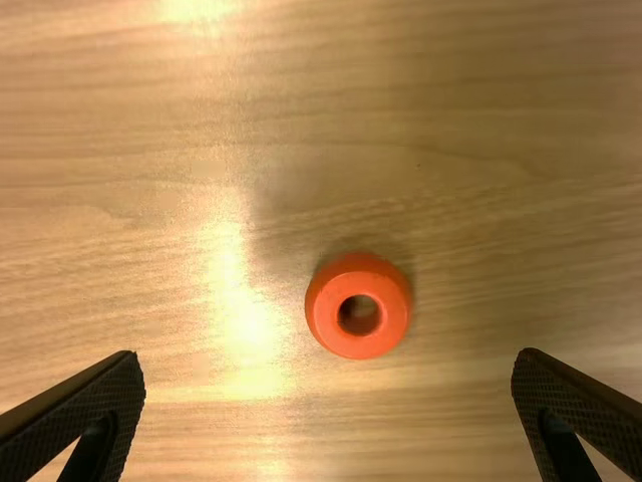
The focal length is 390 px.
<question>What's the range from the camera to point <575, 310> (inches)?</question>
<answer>6.7 inches</answer>
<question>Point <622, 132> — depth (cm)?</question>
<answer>15.3 centimeters</answer>
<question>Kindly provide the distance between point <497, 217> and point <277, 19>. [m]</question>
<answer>0.117 meters</answer>
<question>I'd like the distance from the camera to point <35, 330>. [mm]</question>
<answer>180 millimeters</answer>
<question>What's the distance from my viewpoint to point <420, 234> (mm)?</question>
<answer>165 millimeters</answer>
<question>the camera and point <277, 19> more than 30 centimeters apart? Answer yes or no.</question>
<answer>no</answer>
